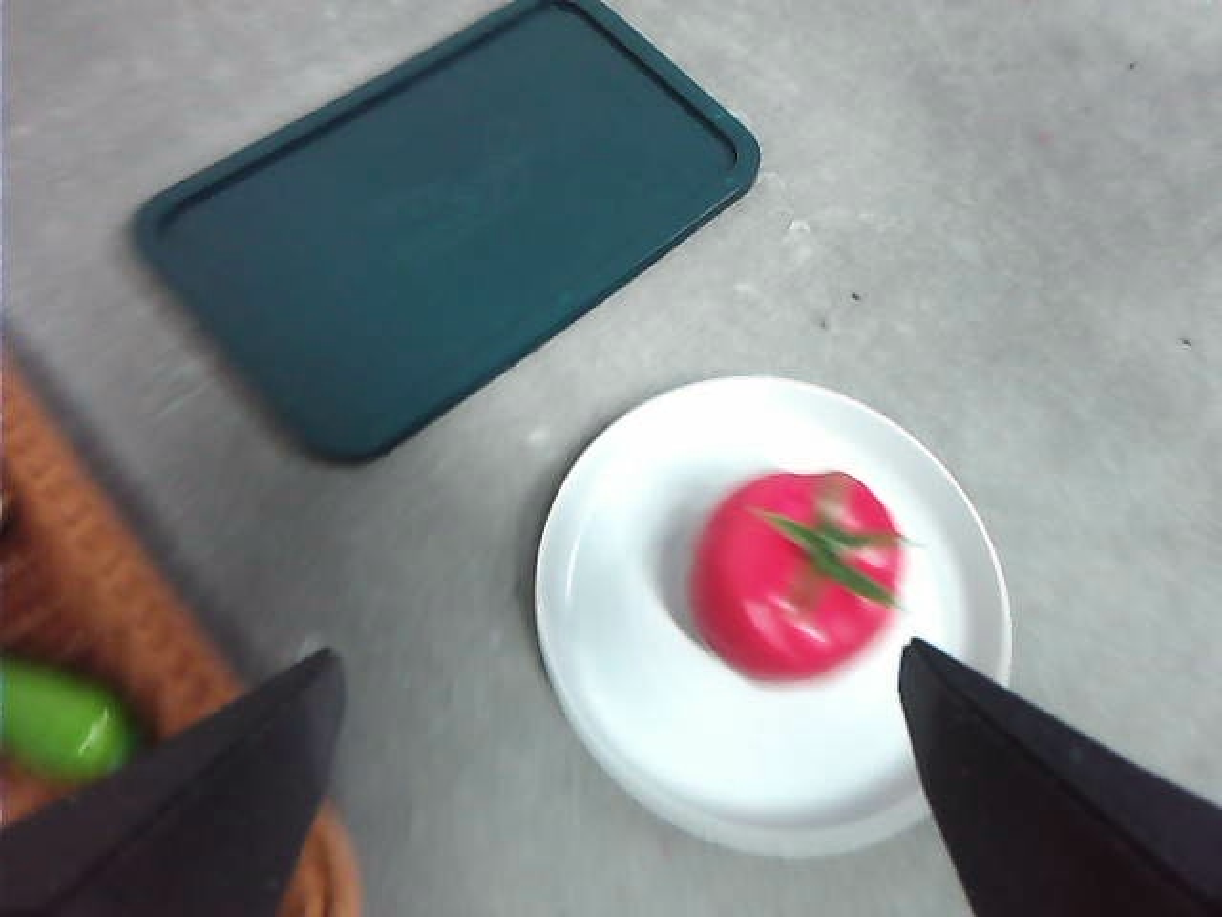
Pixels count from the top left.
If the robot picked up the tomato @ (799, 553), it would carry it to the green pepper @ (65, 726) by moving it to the left in the frame.
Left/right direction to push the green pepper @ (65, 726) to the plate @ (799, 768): right.
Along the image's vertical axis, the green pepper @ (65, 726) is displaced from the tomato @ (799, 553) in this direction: down.
